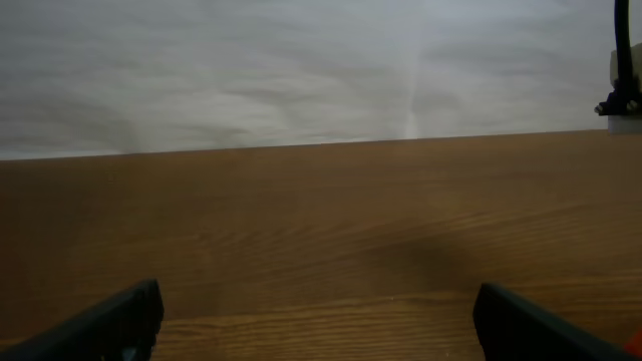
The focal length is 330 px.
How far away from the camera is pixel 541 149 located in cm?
61.5

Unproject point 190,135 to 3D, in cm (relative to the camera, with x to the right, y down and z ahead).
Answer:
(-23.5, -8.7, 61.8)

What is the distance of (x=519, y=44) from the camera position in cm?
59.8

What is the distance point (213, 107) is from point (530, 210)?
1.755 ft

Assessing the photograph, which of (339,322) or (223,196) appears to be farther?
(223,196)

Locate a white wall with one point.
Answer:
[301, 70]

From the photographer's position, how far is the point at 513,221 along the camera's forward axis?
0.42m

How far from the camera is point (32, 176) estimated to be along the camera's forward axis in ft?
1.79

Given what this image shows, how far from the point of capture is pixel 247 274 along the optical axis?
13.65 inches

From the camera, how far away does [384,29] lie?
0.56m

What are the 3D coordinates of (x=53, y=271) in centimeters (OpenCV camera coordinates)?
(-28.4, 9.8, 35.1)

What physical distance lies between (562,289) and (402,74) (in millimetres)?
426

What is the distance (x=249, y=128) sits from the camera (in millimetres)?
625

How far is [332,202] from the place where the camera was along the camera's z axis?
467 mm

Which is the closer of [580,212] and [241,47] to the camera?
[580,212]

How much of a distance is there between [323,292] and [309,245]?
73 mm

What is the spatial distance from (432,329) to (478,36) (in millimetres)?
531

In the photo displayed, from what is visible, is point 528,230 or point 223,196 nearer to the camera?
point 528,230
